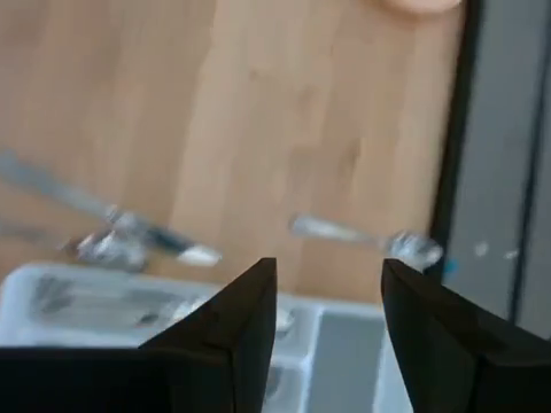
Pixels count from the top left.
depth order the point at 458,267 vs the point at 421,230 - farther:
the point at 458,267
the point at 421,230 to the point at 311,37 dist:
26 centimeters
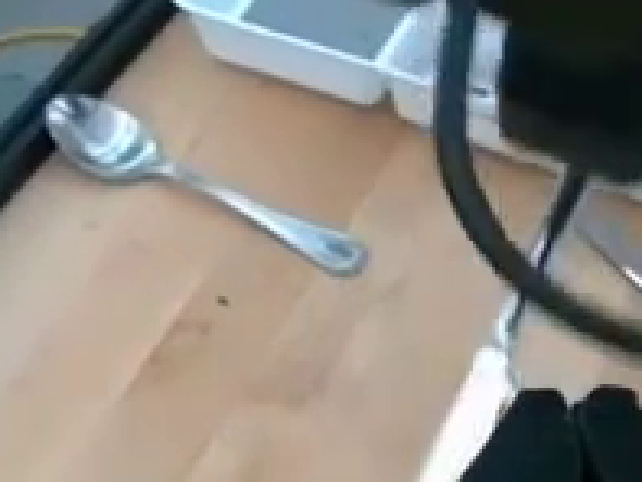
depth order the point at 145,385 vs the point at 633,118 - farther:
the point at 145,385
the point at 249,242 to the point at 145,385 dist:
9 centimeters
